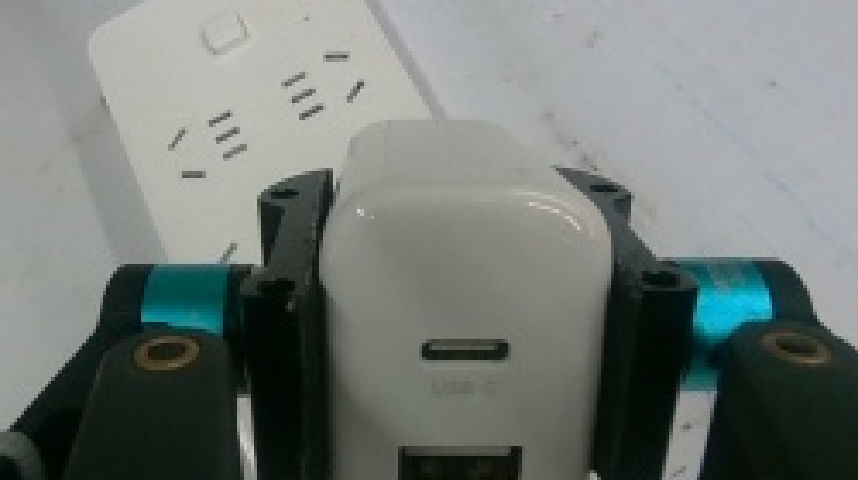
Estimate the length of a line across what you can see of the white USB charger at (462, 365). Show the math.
Physical size ≈ 3.1 cm
Edges: (331, 365), (598, 365)
Size in pixels = 598 - 331 = 267 px
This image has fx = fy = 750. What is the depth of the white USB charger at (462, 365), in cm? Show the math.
Distance from the camera = focal length * physical size / size in pixels = 750 * 3.1 / 267 = 8.7 cm
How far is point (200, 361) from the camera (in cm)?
7.5
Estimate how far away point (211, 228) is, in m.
0.21
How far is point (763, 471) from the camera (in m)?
0.07
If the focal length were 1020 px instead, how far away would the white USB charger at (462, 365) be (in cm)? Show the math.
Distance from the camera = focal length * physical size / size in pixels = 1020 * 3.1 / 267 = 11.8 cm
